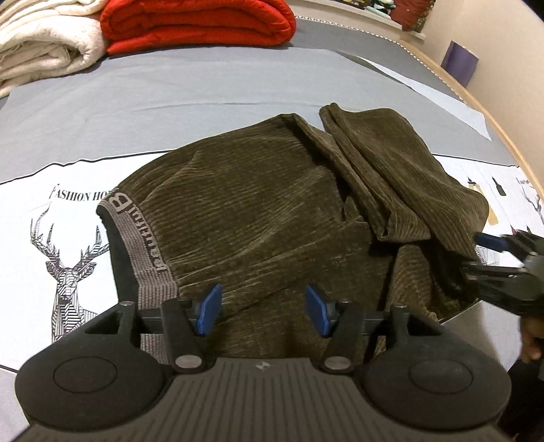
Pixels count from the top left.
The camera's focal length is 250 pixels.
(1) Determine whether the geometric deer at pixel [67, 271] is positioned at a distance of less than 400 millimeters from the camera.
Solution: Yes
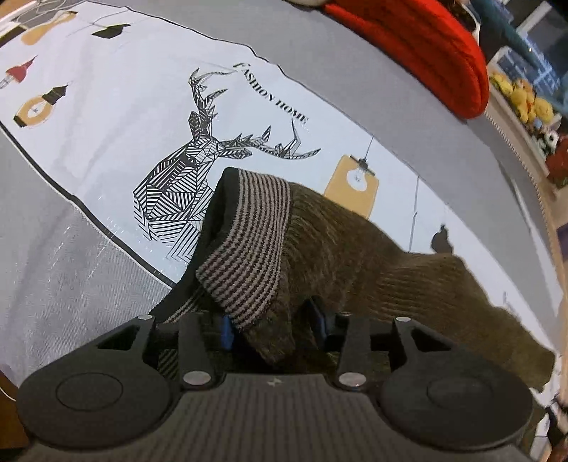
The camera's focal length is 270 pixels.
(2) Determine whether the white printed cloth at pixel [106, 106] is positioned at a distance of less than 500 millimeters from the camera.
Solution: Yes
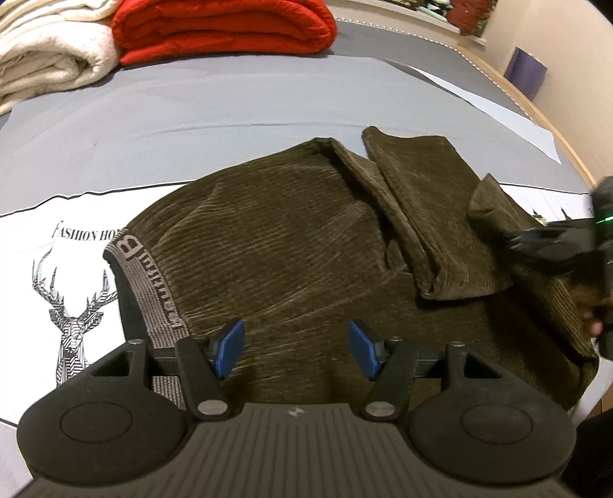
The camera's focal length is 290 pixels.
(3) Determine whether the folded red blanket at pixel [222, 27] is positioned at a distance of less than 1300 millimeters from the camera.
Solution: Yes
